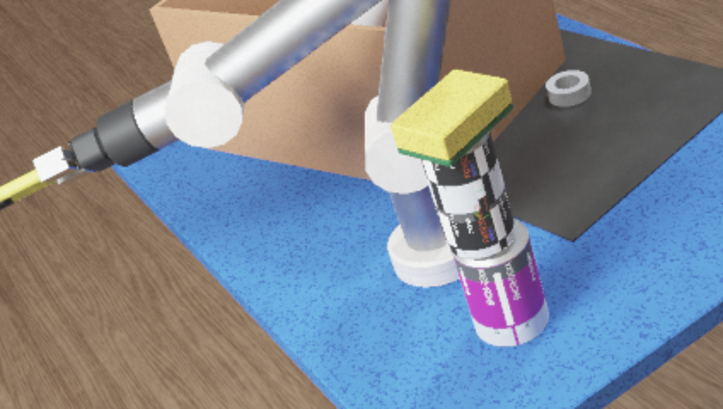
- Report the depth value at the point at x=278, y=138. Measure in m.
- 1.49 m
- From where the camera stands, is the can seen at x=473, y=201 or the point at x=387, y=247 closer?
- the can seen at x=473, y=201
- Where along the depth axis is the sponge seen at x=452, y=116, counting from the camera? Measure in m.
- 0.99 m
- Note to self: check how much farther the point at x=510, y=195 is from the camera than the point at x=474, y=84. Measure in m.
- 0.30 m
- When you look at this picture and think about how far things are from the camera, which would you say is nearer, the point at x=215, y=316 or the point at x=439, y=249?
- the point at x=439, y=249
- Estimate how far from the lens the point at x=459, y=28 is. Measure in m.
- 1.33 m
